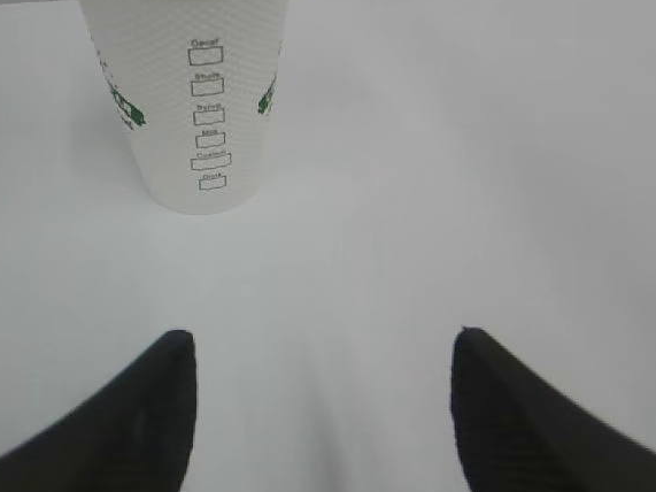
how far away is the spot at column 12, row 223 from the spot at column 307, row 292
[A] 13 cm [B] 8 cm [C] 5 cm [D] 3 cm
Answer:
[A] 13 cm
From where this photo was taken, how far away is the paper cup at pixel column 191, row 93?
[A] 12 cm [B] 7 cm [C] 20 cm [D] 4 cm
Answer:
[C] 20 cm
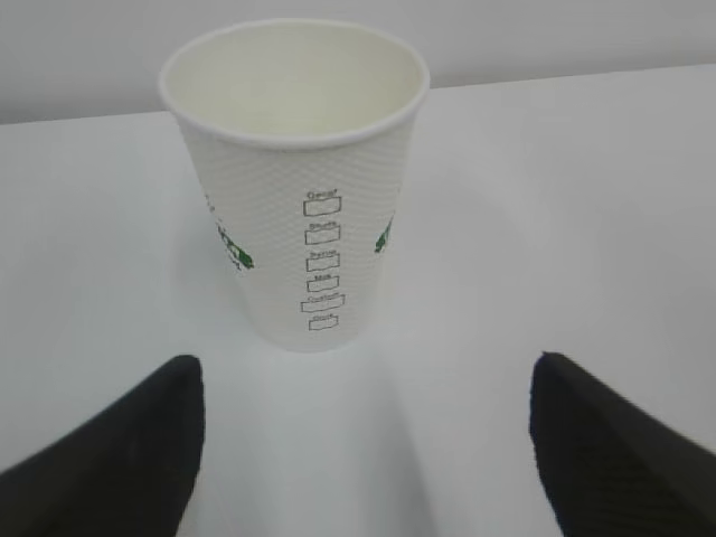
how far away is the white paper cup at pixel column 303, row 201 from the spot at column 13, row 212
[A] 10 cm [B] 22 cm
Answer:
[B] 22 cm
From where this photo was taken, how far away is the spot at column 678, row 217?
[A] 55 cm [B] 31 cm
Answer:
[B] 31 cm
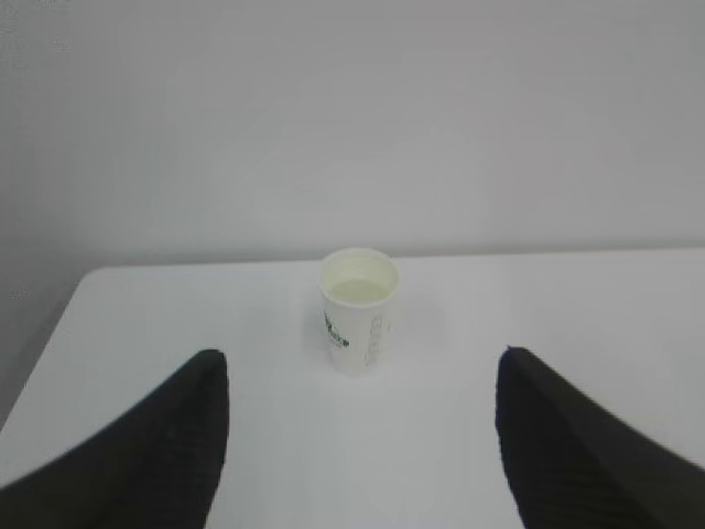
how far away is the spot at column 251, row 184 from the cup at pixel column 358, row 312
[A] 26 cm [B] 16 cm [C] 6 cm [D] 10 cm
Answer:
[A] 26 cm
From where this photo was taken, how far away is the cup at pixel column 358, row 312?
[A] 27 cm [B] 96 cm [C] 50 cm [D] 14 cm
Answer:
[C] 50 cm
